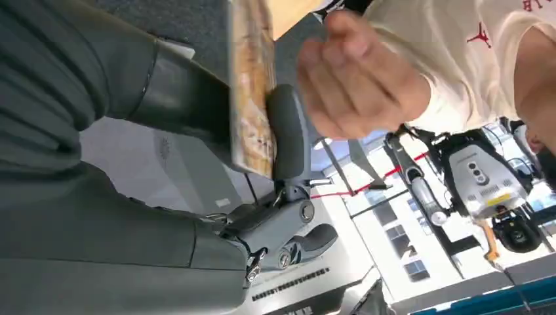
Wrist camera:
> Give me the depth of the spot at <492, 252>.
1.47 meters
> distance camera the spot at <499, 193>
1.42 meters
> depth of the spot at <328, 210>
5.48 meters
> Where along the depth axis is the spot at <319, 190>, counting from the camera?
5.57 meters
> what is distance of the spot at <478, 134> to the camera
1.59 meters
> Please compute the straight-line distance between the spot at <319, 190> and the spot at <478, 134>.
4.07 meters
